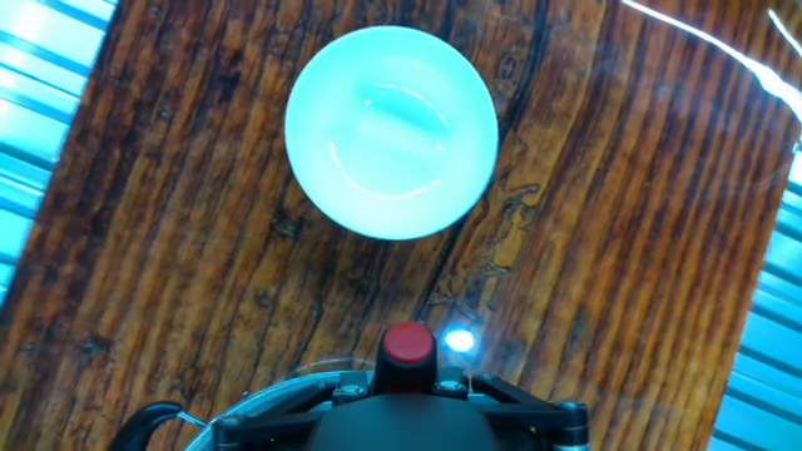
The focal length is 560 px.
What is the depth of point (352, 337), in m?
0.480
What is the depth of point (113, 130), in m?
0.456
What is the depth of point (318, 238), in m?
0.477
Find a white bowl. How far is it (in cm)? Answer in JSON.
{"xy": [391, 125], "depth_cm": 47.5}
